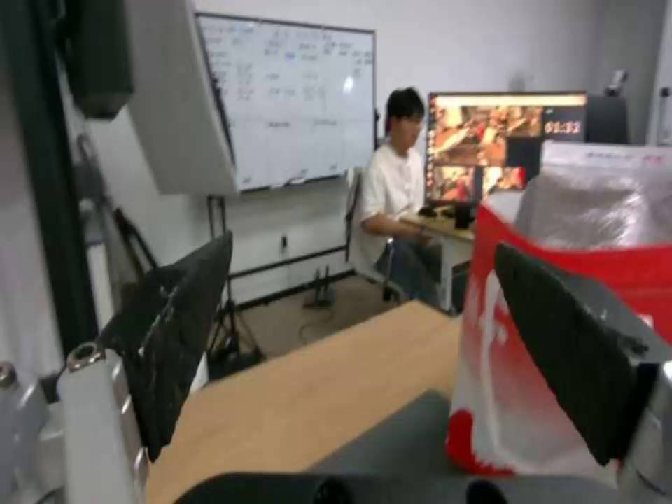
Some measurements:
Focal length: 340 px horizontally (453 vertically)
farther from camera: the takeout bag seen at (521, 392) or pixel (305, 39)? It's pixel (305, 39).
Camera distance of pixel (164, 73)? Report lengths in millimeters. Depth: 1312 millimeters.
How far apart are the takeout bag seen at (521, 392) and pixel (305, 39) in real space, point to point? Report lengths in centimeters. Somewhere around 282.3 centimeters.
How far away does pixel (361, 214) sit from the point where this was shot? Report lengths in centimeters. Depth: 211.9 centimeters.
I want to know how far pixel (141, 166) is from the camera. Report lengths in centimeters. 236.2 centimeters, roughly.
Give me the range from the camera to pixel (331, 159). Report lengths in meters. I'd say 3.098 meters.
